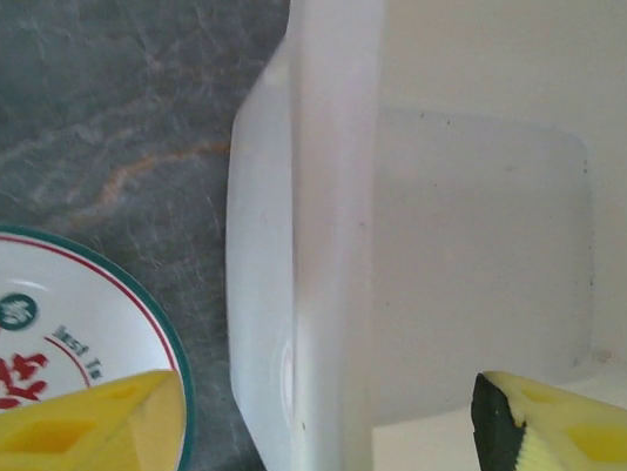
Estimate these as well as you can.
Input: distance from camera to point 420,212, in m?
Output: 0.285 metres
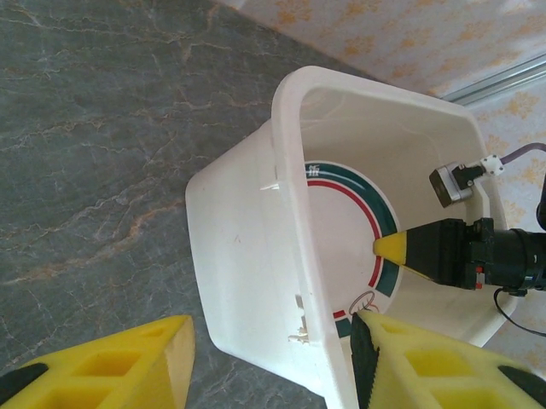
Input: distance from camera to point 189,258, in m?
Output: 0.324 metres
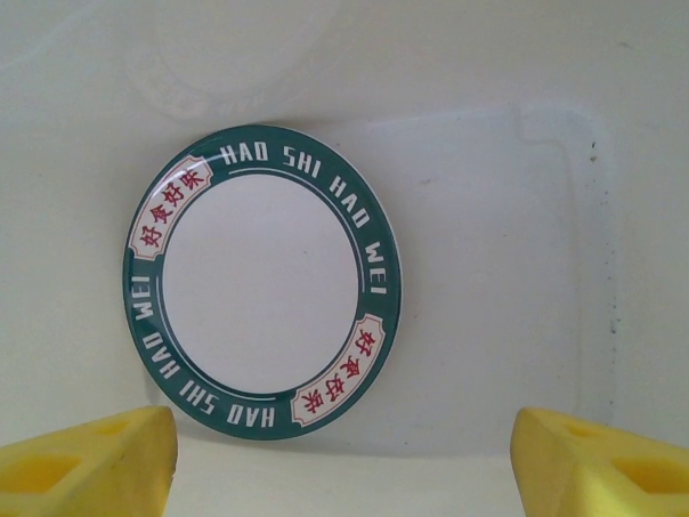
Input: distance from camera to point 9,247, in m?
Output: 0.364 metres
